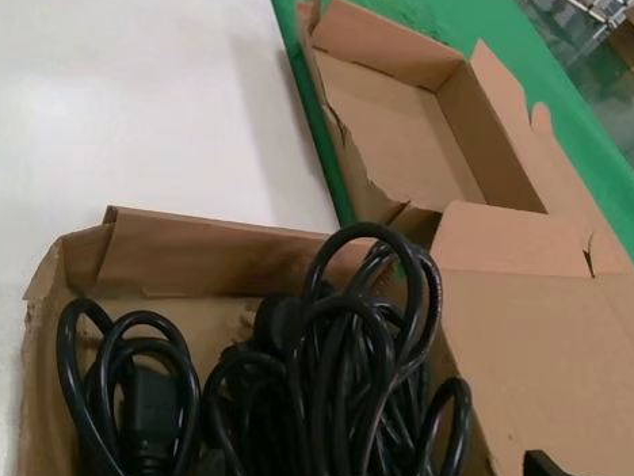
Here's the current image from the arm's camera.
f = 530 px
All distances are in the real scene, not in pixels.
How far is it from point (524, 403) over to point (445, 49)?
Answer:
It comes to 387 mm.
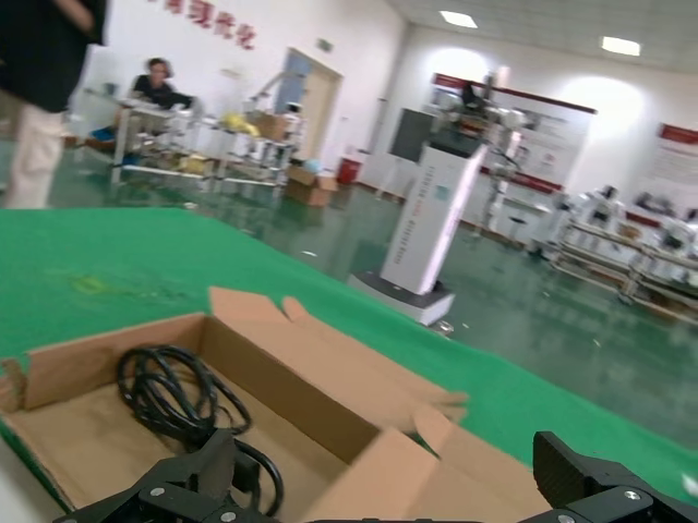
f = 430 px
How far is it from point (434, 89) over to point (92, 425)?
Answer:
It comes to 7249 mm.
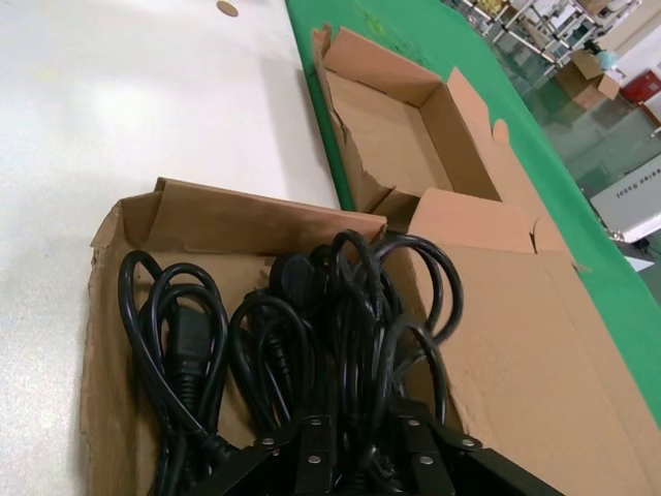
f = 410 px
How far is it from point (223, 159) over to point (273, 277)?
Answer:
It comes to 135 mm.
